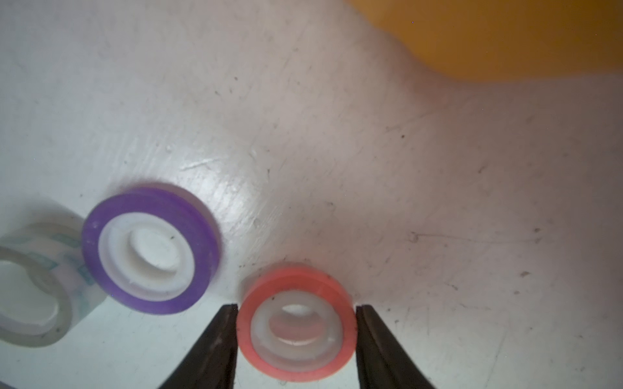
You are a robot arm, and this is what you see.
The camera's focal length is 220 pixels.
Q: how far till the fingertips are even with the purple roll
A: 15 millimeters
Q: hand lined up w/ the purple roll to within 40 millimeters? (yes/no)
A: no
